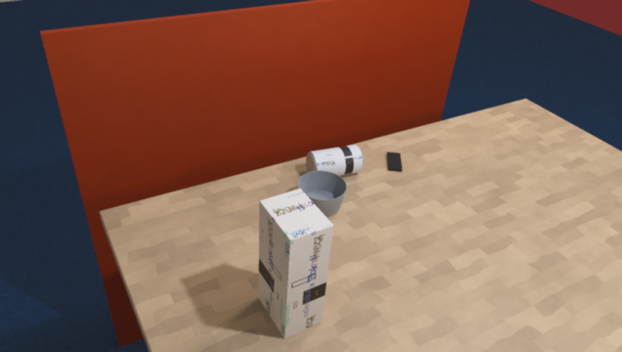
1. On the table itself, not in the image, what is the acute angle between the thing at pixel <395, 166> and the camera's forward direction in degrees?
~1°
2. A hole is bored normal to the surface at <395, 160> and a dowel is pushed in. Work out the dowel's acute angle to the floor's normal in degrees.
~0°
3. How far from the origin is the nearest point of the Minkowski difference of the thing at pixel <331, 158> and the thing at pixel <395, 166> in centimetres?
~7.3 cm
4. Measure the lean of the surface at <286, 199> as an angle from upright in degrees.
~90°
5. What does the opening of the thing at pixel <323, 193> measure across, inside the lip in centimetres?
~10.2 cm
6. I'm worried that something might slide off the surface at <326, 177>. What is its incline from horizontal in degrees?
~83°
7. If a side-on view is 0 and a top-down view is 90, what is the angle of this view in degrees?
~36°
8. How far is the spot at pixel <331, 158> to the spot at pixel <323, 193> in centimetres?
~8.1 cm
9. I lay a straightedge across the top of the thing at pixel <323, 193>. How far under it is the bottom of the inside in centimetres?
~4.8 cm
